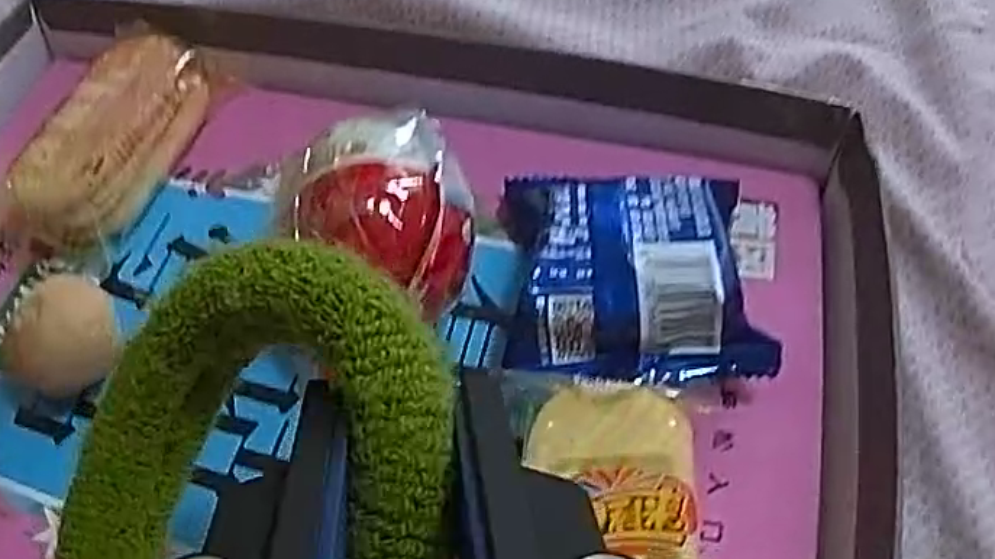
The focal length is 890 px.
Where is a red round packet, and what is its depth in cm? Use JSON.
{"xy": [381, 213], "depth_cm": 20.8}
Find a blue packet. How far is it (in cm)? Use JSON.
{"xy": [635, 274], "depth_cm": 21.8}
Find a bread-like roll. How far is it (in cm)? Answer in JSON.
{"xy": [113, 126], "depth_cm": 26.8}
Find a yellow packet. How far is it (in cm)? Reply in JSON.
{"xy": [613, 477], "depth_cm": 18.0}
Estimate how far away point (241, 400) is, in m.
0.227
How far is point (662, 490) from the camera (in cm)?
17.6
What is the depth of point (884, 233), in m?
0.217
